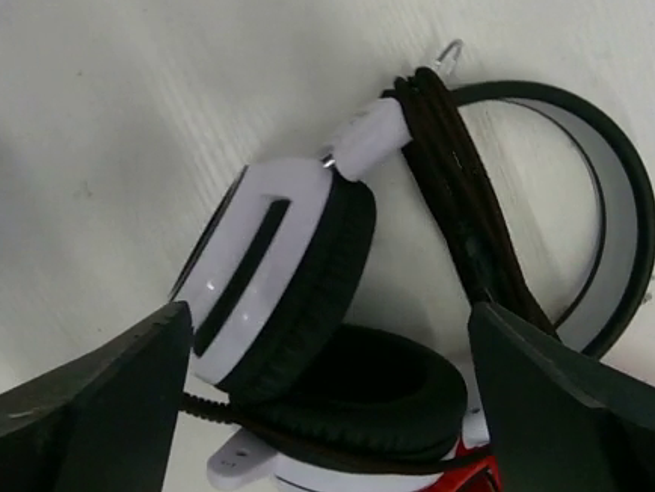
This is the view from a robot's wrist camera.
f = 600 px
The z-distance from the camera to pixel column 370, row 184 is 27.4 cm.
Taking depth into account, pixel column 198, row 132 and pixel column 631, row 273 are 20.1 cm apart.
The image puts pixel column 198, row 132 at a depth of 26.9 cm.
